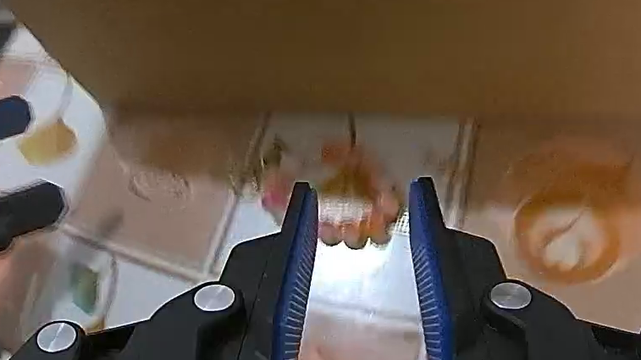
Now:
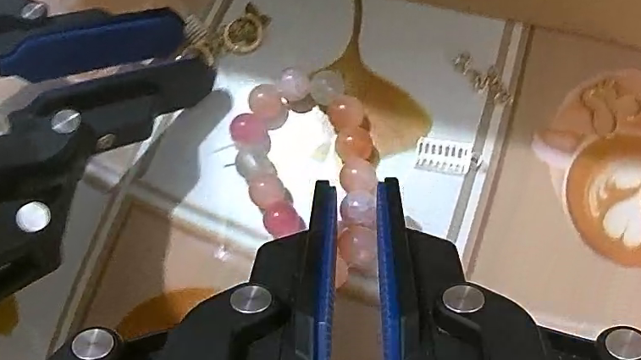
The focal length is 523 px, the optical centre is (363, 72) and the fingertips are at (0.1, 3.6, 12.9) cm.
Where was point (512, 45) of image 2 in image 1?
[465, 138]
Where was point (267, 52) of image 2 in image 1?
[288, 169]
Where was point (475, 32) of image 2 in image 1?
[437, 133]
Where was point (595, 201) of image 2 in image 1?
[537, 239]
